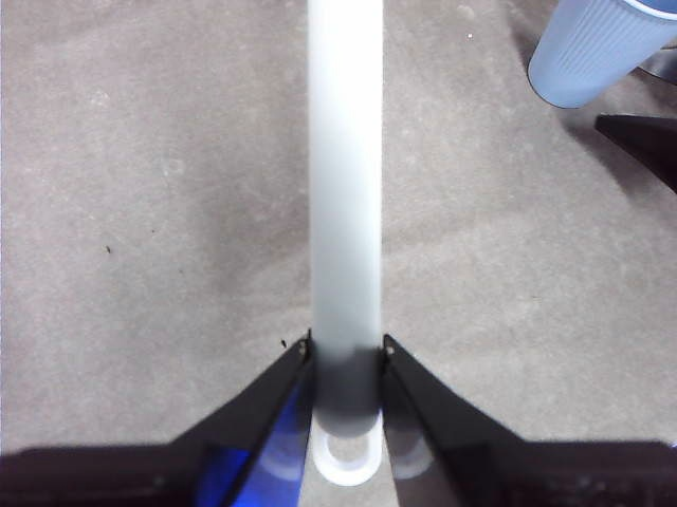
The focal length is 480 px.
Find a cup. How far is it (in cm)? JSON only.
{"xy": [592, 48], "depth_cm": 30.3}
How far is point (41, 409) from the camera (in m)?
0.27
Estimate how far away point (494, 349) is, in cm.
30.8
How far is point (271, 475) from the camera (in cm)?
8.9
